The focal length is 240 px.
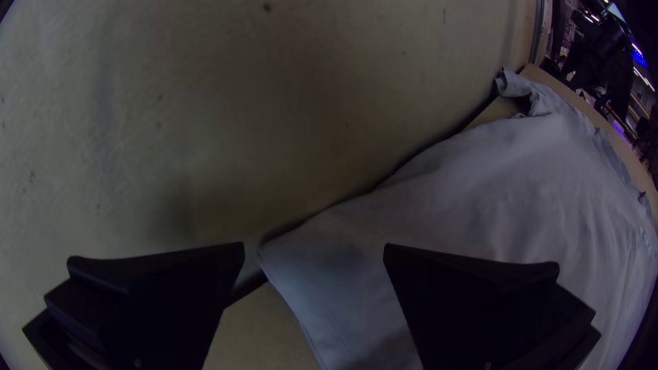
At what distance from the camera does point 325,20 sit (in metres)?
0.087

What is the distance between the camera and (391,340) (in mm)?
112

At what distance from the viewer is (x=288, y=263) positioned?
0.468 feet

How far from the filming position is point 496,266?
2.00 inches

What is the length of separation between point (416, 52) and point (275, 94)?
109mm

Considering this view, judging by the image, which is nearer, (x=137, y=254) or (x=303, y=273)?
(x=137, y=254)

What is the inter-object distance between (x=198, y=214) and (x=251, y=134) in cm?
4.8

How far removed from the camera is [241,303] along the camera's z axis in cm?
13.7

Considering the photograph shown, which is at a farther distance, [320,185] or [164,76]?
[320,185]

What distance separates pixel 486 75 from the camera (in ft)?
0.785

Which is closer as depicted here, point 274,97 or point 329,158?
point 274,97

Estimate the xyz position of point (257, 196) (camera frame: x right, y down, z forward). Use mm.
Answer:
(-31, 5, 127)

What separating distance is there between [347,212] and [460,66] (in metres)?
0.185

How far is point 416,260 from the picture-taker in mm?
77

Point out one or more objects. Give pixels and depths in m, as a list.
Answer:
- shirt (343, 274): 0.141 m

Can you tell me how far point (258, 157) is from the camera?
0.113 meters

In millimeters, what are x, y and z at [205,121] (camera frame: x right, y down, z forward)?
(-44, -27, 86)

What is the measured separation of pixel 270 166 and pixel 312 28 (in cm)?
7.1
